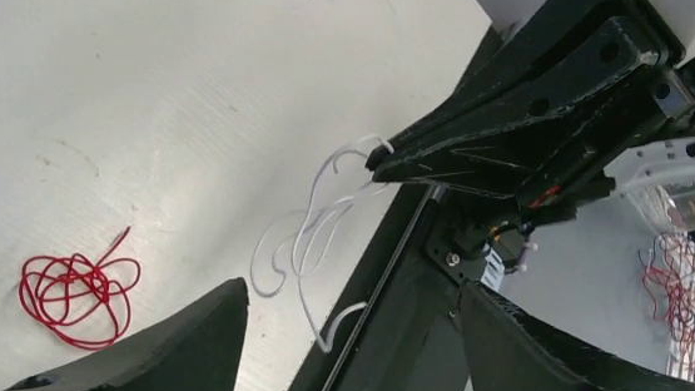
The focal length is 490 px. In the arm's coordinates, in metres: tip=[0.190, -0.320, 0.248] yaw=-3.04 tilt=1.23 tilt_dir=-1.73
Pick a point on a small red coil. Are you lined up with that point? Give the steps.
Small red coil: pixel (51, 281)
Spot straight below the gripper: (151, 330)
Gap right in the picture ≈ -0.063 m
Gap up in the picture ≈ 0.027 m
Picture right, in the arm's axes = (cos(yaw), sin(yaw)) = (cos(-3.04), sin(-3.04)) = (-0.995, -0.101)
Picture up, in the arm's axes = (-sin(yaw), cos(yaw)) = (0.101, -0.995)
Move = gap right × picture right + gap up × picture up = -0.063 × (-0.995, -0.101) + 0.027 × (0.101, -0.995) = (0.065, -0.021) m
Goal = tip + move = (0.190, -0.320) + (0.065, -0.021) = (0.255, -0.341) m
Distance to move = √(0.065² + (-0.021)²) = 0.068 m
Lined up (within 0.02 m)? 0.068 ≥ 0.02, so no
